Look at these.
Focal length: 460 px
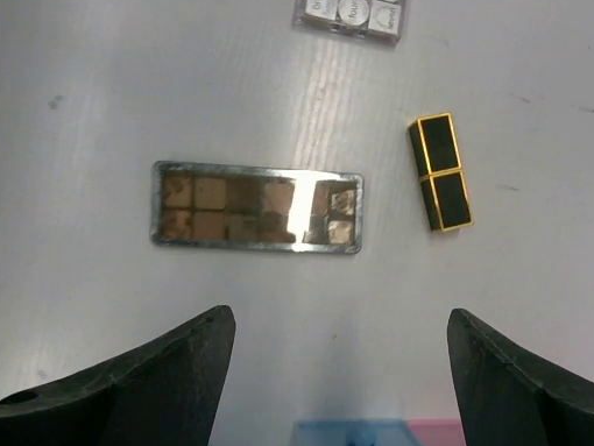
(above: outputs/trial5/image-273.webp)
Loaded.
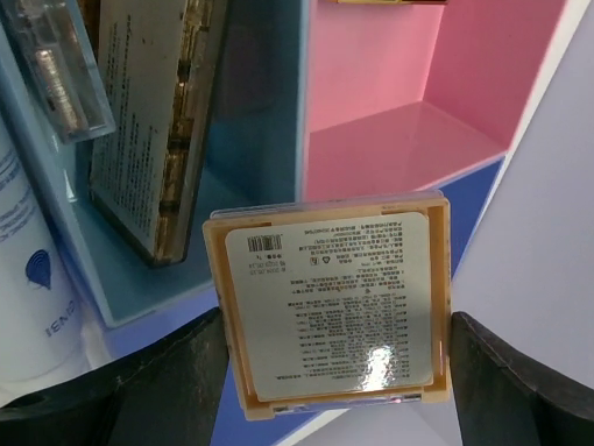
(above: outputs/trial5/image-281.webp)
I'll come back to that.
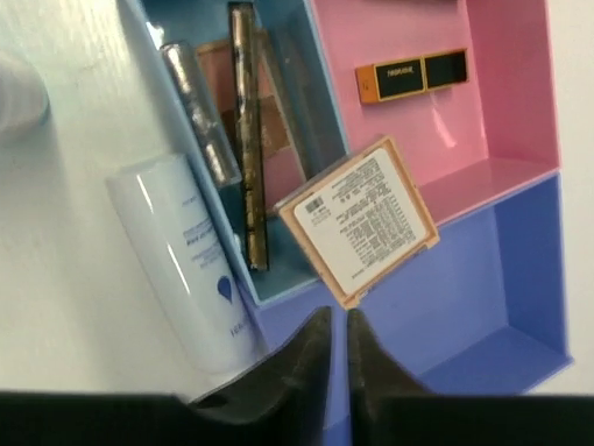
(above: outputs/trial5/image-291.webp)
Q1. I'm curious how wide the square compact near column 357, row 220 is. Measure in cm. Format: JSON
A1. {"value_cm": 7}

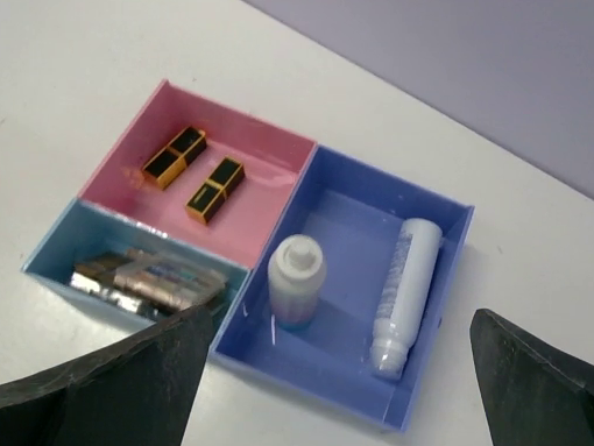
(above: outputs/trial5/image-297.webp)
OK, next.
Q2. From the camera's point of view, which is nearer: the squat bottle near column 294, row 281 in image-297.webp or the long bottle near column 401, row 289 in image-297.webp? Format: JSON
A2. {"value": "squat bottle"}

